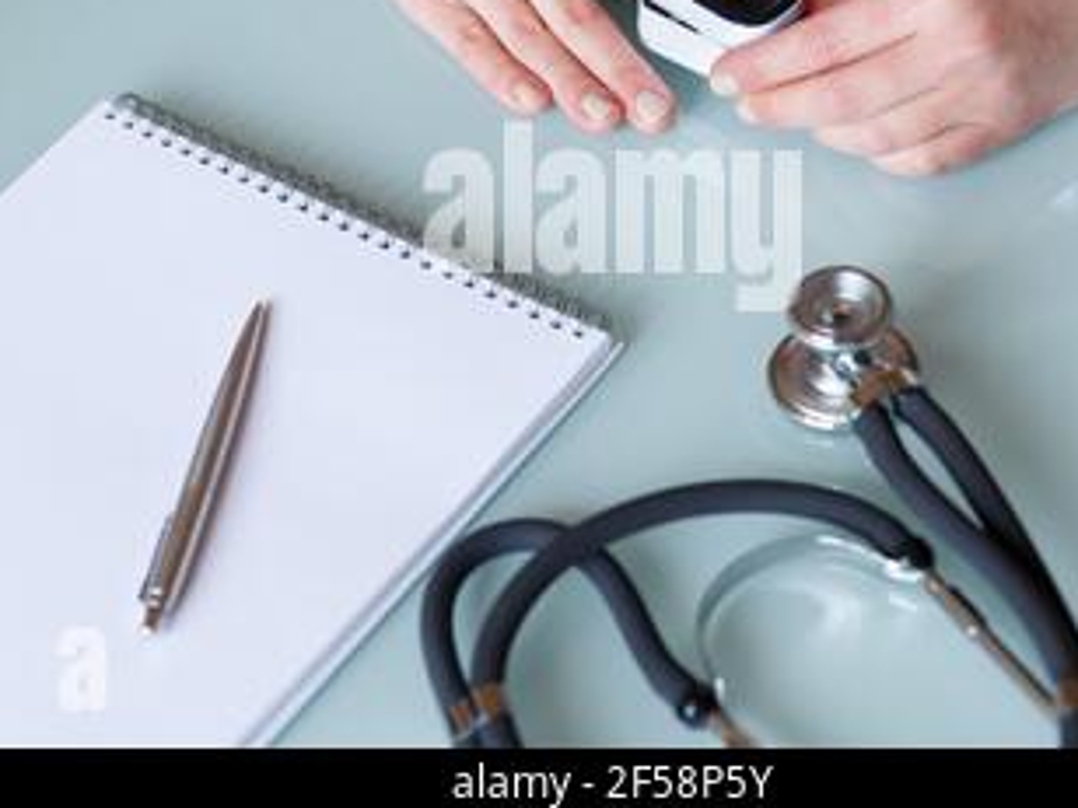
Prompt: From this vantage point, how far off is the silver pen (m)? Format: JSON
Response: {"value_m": 1.047}

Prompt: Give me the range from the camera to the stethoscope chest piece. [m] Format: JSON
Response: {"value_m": 1.057}

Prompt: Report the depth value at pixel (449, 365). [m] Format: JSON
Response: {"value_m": 1.092}

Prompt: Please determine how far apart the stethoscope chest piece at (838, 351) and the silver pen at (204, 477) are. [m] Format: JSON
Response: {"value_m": 0.230}

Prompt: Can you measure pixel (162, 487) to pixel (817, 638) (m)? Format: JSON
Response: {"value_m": 0.238}

